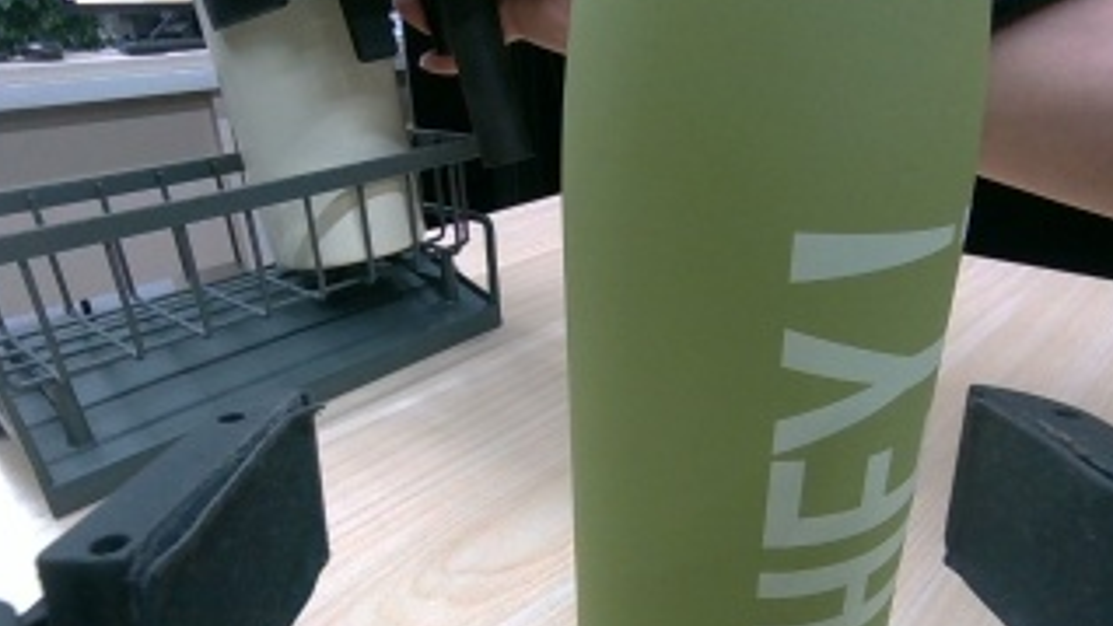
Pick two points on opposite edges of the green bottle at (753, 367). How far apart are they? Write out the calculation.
Actual span ~ 6.0 cm
Edges: (572, 367), (936, 367)
Apparent span = 936 - 572 = 364 px
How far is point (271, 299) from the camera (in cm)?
37.5
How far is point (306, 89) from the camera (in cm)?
32.7
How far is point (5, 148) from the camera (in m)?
1.312
